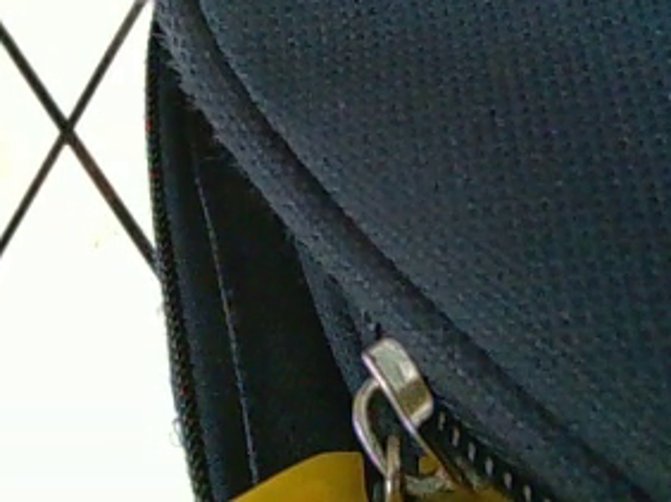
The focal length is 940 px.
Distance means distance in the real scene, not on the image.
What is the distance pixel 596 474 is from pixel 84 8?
0.21 meters

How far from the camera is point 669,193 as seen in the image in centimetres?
6.3

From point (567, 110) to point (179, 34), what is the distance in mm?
32

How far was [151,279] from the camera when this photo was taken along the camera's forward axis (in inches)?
8.43

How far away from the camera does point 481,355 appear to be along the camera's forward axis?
0.07 m

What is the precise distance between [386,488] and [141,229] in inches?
5.69

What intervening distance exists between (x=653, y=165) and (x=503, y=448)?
0.073ft

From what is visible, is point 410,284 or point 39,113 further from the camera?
point 39,113

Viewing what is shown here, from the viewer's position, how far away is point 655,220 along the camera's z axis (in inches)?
2.48

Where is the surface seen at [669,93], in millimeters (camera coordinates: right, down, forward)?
(23, -11, 64)

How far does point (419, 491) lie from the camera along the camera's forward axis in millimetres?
83

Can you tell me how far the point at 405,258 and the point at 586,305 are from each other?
0.044ft

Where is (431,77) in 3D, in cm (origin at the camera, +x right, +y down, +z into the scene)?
(0.7, -1.3, 7.0)

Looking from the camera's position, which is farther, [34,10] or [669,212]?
[34,10]

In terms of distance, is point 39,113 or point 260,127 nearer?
point 260,127

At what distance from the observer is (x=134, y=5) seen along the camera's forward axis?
223mm

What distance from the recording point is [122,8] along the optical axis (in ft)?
0.74

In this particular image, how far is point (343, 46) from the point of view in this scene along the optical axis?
0.07 metres

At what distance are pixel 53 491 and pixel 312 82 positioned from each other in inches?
7.38

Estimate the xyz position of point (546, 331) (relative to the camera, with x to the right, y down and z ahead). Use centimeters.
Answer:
(1.4, 0.5, 6.4)

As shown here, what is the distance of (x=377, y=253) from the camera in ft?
0.23
